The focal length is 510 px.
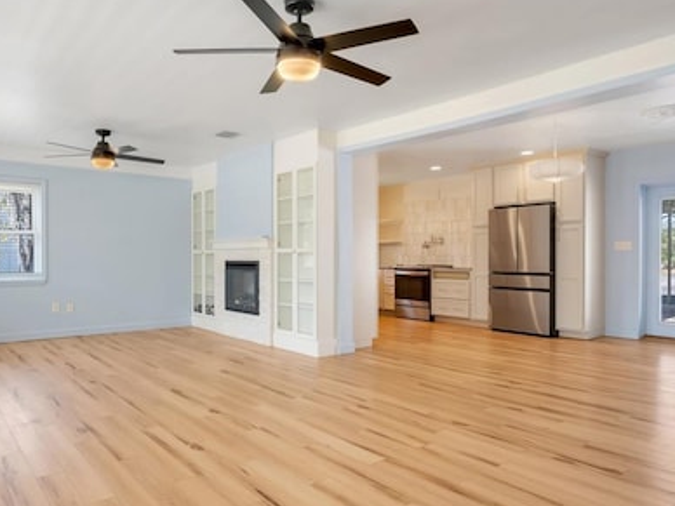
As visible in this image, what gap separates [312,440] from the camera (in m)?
3.05

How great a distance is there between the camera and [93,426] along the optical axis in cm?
322

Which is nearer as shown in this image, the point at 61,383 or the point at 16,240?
the point at 61,383

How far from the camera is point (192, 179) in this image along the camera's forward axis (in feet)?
26.6

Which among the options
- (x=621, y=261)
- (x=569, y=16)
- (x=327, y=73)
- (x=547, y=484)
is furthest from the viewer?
(x=621, y=261)

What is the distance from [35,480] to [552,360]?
4922 millimetres

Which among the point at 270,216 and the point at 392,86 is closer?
the point at 392,86

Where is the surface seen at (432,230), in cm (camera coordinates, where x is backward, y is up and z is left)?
(-912, 40, -165)

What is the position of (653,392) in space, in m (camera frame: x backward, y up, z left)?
(-4.30, -1.14, -2.57)

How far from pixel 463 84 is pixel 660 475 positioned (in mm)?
2997

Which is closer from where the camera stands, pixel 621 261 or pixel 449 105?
pixel 449 105

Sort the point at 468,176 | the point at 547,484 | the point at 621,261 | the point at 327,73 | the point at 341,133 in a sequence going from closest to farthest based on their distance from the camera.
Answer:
the point at 547,484 < the point at 327,73 < the point at 341,133 < the point at 621,261 < the point at 468,176

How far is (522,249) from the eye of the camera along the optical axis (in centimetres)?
754

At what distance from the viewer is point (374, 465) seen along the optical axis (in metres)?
2.70

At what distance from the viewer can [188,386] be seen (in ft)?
14.0

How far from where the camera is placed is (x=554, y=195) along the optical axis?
289 inches

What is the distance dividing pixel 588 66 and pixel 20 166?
21.7 feet

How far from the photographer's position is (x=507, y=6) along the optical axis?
2939mm

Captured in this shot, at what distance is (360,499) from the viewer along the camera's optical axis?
231 cm

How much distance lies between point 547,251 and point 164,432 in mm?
5881

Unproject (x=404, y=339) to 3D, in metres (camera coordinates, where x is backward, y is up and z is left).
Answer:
(-6.89, -1.17, -0.88)

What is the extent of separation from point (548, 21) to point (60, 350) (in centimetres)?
589

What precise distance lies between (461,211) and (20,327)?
685 cm
